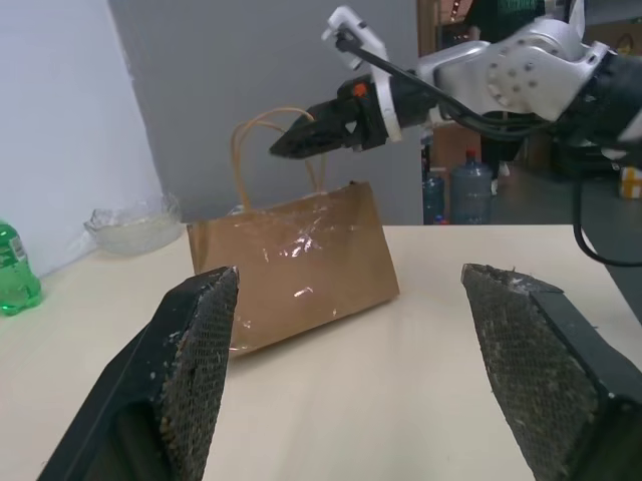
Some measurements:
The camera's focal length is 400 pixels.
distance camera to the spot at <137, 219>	30 in
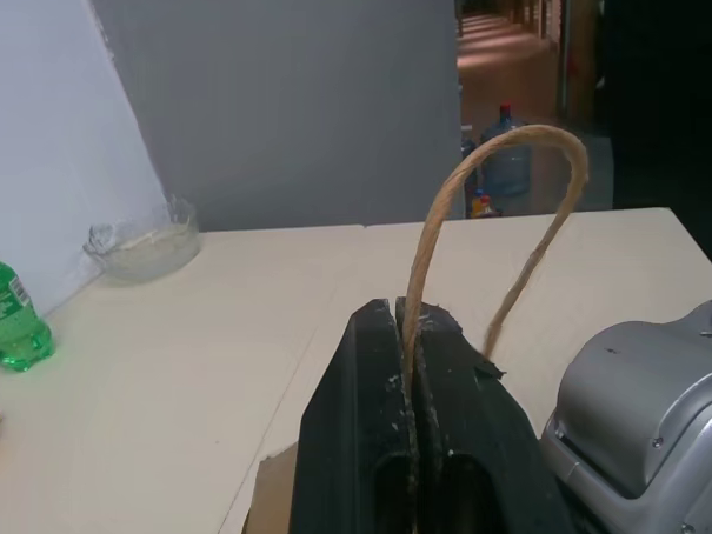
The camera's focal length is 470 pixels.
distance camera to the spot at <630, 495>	6 in
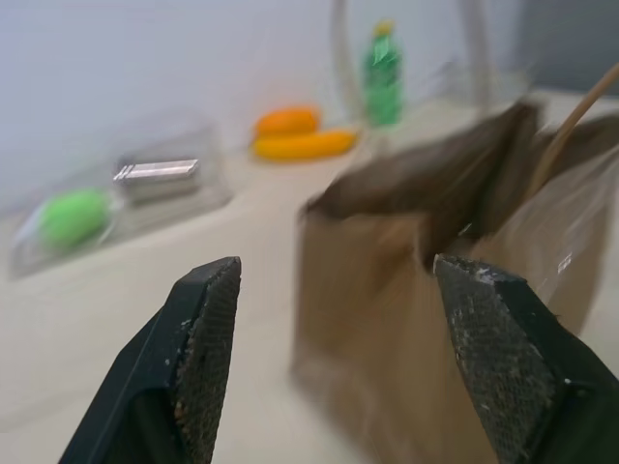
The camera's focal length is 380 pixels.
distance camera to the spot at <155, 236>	17 in
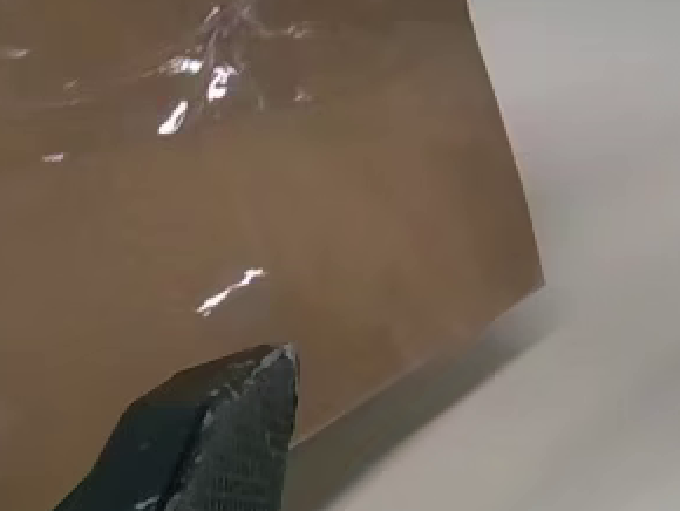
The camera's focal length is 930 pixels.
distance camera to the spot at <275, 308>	8 in
